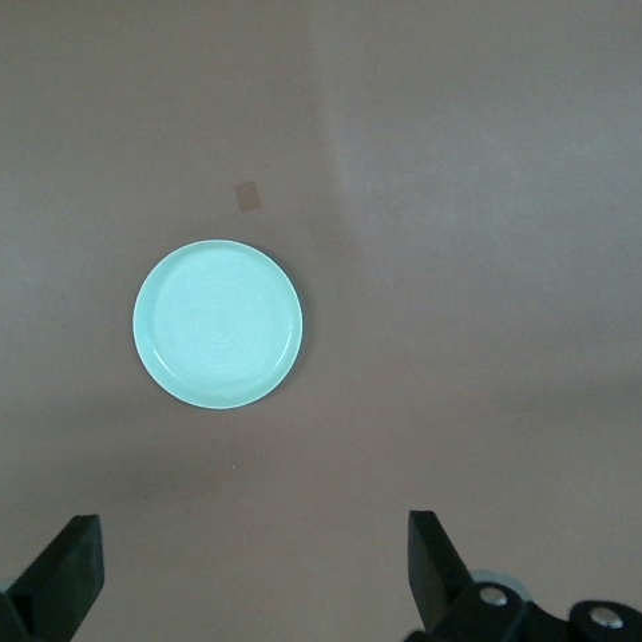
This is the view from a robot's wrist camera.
Q1. Does the mint-green plate surpass 8.4 cm in width? Write 1 for yes and 0 for no.
A1. 1

Q2. The mint-green plate — depth?
A2. approx. 57.7 cm

